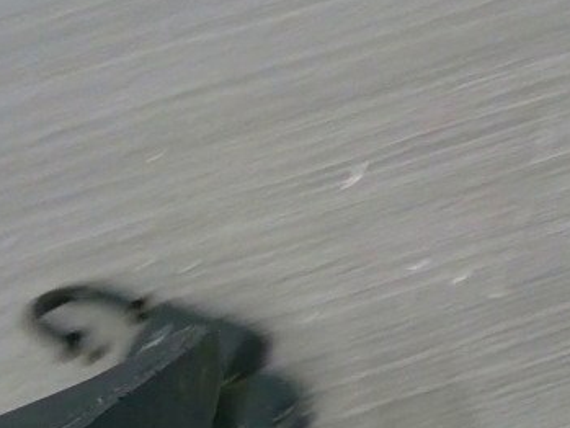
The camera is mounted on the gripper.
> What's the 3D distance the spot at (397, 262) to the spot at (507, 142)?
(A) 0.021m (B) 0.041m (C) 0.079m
C
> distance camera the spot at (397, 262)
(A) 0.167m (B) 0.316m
B
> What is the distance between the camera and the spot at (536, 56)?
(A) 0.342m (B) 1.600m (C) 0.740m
A
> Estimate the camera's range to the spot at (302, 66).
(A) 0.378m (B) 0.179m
A
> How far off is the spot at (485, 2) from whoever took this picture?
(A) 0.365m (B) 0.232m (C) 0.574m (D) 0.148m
A
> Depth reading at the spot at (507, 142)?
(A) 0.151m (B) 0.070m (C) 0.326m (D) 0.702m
C
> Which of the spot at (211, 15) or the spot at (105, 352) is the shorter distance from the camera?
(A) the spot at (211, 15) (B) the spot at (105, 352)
B
